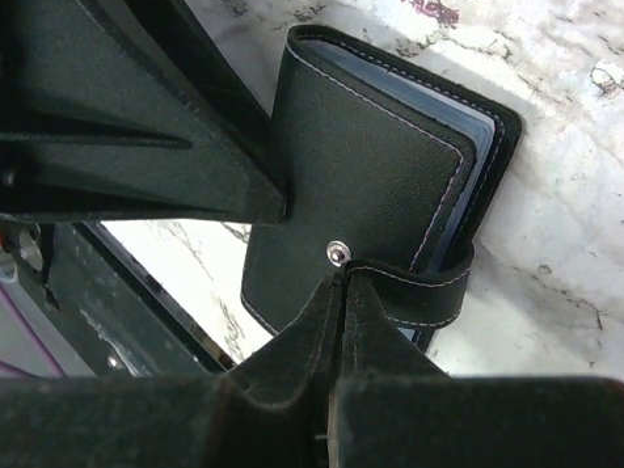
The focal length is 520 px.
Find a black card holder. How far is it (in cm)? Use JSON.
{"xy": [380, 172], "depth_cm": 14.2}
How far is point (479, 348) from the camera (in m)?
0.175
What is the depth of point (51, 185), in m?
0.143
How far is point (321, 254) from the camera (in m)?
0.162
